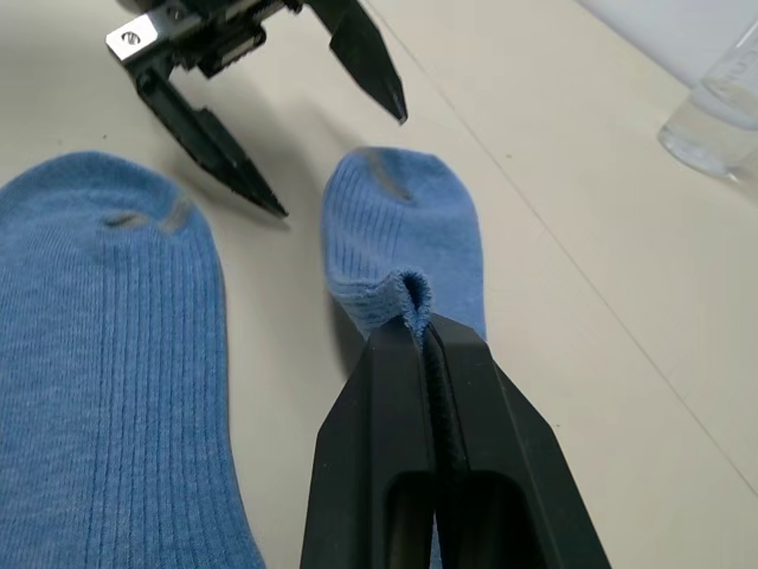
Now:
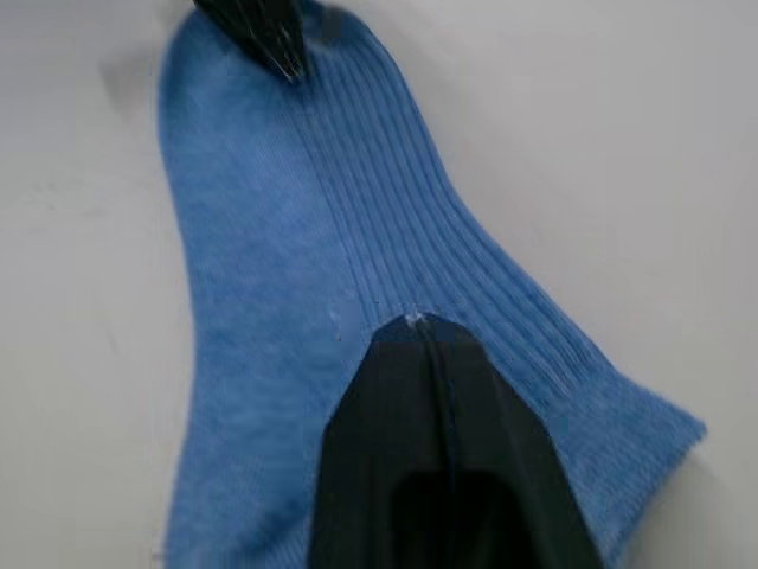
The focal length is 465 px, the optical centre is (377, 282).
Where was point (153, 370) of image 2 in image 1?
out of view
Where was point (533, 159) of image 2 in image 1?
[318, 378]
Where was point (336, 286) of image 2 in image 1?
[58, 496]
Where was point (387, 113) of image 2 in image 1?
[193, 303]
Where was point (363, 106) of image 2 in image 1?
[172, 288]
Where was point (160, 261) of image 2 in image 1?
out of view
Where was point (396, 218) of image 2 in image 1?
[154, 425]
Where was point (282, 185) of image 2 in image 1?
[53, 356]
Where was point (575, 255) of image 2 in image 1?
hidden
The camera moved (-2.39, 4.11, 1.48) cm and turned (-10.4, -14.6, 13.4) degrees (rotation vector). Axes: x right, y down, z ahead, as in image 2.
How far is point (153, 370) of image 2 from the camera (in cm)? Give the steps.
Same point in image 1: out of view, so can't triangulate
Depth ~ 11.2 cm
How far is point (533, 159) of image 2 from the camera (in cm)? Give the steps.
Same point in image 1: (318, 378)
Lens distortion: small
With the camera's turn undone = (318, 378) rotated by (10.4, 14.6, -13.4) degrees = (450, 290)
Shift in y = 290 - 159 = 131 px
Pixels from centre = 290 - 282 = 8 px
Depth = (focal length * move down - pixels from centre * move ahead) / shift = (465 * 4.11 - 8 * 1.48) / 131 = (1911.15 - 11.84) / 131 = 1899.31 / 131 = 14.5 cm
